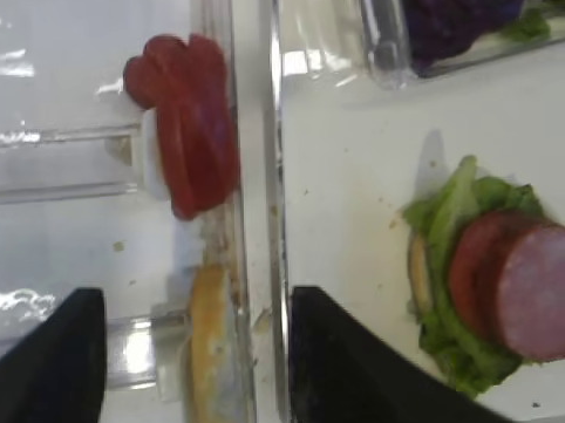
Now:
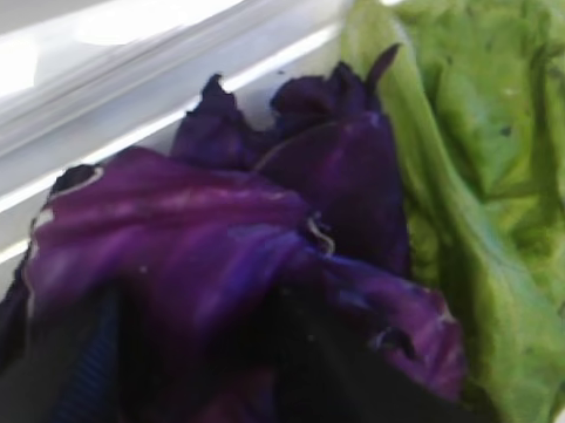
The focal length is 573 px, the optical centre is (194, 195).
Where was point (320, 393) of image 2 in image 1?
on the gripper
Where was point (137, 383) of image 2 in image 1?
out of view
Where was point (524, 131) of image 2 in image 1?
out of view
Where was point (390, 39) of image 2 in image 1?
out of view
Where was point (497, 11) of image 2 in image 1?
out of view
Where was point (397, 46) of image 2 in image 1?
out of view
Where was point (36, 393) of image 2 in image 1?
on the gripper
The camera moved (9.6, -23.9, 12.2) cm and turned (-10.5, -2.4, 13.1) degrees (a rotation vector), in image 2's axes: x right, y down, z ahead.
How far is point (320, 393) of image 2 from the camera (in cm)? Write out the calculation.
In image 1: it moves with the camera, so can't triangulate
Depth by eye ≈ 8.6 cm
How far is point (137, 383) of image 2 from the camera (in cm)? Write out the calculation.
In image 1: out of view, so can't triangulate
Depth by eye ≈ 11.0 cm
